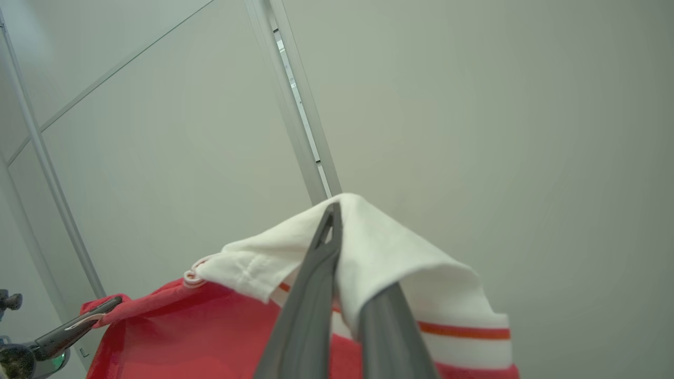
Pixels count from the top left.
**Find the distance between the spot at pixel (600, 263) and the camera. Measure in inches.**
17.8 in

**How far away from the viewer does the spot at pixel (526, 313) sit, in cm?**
50.0 cm

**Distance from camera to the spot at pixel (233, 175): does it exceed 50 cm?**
yes

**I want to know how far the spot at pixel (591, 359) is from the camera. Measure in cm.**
47.8 cm

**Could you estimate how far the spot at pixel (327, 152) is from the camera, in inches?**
21.5 in

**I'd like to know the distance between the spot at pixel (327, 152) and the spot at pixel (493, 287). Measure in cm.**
42.9 cm

